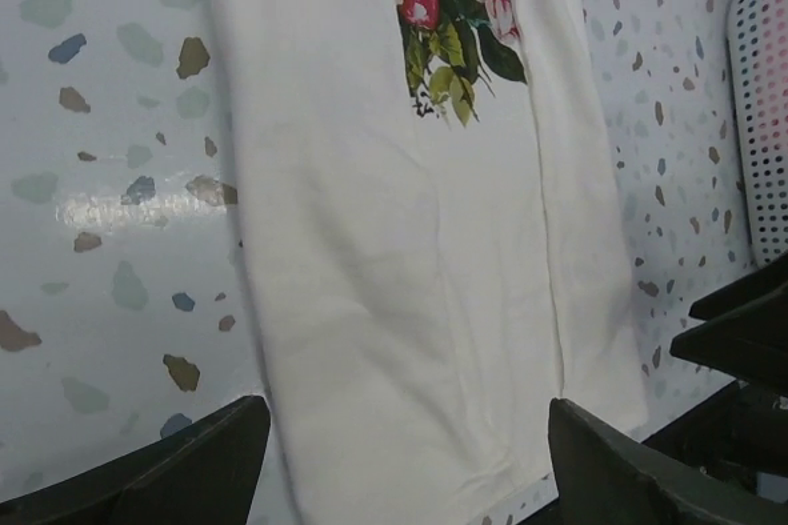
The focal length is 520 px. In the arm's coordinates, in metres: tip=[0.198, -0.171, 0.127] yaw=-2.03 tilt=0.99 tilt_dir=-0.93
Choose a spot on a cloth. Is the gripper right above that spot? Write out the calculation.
Cloth: pixel (440, 271)
Going straight down, the gripper lands at: (270, 371)
Offset right in the picture ~ 0.100 m
Offset up in the picture ~ 0.054 m
Picture right, in the arm's axes = (cos(yaw), sin(yaw)) = (cos(-2.03), sin(-2.03)) = (-0.443, -0.896)
Picture up, in the arm's axes = (-sin(yaw), cos(yaw)) = (0.896, -0.443)
Move = offset right * picture right + offset up * picture up = 0.100 * (-0.443, -0.896) + 0.054 * (0.896, -0.443) = (0.004, -0.114) m
New position = tip + move = (0.198, -0.171) + (0.004, -0.114) = (0.202, -0.285) m
Length of the move = sqrt(0.004**2 + (-0.114)**2) = 0.114 m
Lined up (within 0.02 m)? 0.114 >= 0.02, so no
